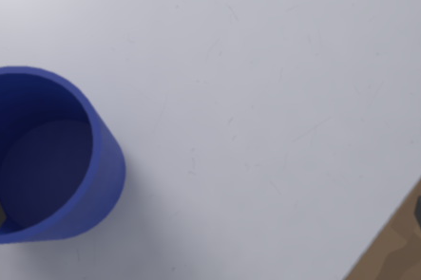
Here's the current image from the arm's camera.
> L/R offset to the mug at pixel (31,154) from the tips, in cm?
10.8 cm left.
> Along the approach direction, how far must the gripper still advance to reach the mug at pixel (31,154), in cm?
10.1 cm.
